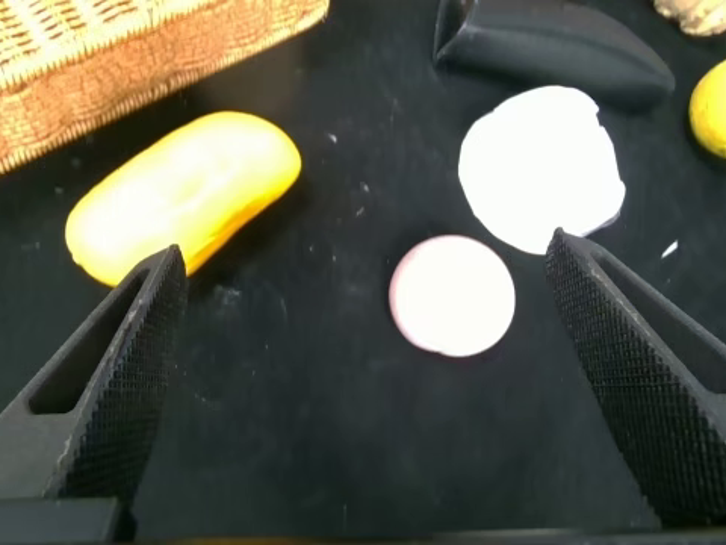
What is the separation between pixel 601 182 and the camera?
0.321 meters

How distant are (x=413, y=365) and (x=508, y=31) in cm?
22.4

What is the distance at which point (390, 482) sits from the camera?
10.51 inches

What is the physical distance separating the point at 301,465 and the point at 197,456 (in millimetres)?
54

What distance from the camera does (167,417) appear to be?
0.773 ft

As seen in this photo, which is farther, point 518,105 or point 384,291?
point 518,105

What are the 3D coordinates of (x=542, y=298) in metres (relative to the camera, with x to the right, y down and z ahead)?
(0.116, 0.017, 0.328)

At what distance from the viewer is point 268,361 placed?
0.849 feet

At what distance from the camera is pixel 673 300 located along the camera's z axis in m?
0.367

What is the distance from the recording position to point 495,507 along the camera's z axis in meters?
0.284

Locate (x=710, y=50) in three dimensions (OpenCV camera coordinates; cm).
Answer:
(30.2, -19.4, 44.6)

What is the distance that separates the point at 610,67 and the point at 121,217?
336 mm

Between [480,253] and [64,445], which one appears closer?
[64,445]

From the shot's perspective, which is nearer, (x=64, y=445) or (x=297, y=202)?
(x=64, y=445)

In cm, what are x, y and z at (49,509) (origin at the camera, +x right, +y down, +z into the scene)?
(-4.0, 3.0, 5.9)

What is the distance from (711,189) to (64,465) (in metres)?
0.475

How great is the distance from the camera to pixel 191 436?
23.7 cm

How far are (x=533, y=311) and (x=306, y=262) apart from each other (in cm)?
15.2

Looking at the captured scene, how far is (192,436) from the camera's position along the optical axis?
238mm

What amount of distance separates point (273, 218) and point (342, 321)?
0.233 feet

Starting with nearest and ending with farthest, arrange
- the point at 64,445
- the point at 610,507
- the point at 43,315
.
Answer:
the point at 64,445 → the point at 43,315 → the point at 610,507

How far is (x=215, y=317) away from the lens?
0.833 feet

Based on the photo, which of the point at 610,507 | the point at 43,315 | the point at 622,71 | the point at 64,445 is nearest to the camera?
the point at 64,445
